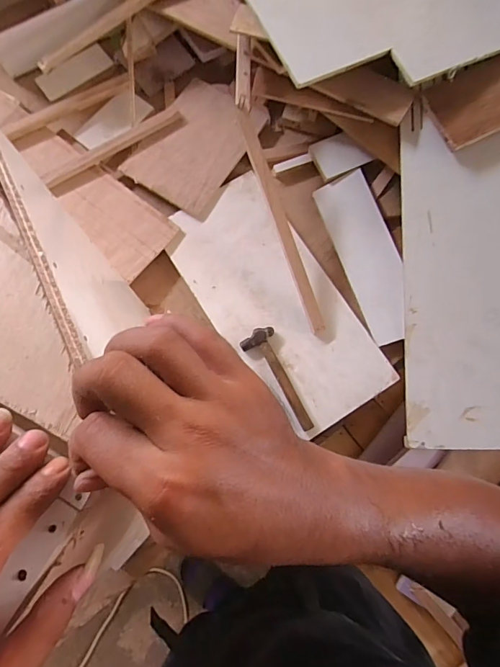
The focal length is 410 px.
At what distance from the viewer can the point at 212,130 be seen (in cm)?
79.2

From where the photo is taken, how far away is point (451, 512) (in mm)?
253

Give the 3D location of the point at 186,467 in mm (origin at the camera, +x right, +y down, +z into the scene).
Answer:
(-27, 57, 174)

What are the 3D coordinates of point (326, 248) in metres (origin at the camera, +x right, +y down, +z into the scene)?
(0.144, -0.160, 0.771)

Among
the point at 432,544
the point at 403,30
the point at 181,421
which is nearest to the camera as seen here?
the point at 181,421

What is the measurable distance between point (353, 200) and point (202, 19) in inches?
17.02

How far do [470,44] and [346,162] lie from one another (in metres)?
0.25

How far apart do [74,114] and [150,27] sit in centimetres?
22.0

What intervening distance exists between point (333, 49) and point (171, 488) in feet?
2.41

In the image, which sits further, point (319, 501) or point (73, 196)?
point (73, 196)

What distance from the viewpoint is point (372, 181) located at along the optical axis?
0.79 meters

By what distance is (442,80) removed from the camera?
69.9 centimetres

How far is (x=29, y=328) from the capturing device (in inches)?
9.65

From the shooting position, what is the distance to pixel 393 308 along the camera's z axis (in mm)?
722

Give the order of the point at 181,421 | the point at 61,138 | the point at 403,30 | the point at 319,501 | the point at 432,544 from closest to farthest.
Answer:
the point at 181,421
the point at 319,501
the point at 432,544
the point at 403,30
the point at 61,138

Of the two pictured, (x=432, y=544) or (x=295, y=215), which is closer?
(x=432, y=544)

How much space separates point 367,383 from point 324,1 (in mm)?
682

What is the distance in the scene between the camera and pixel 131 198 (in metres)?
0.75

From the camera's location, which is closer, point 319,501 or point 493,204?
point 319,501

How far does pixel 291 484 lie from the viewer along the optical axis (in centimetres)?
20.3

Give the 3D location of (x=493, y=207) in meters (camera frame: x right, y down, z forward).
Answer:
(0.411, -0.213, 0.695)

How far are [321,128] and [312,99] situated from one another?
99 mm

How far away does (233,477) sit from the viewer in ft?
0.60
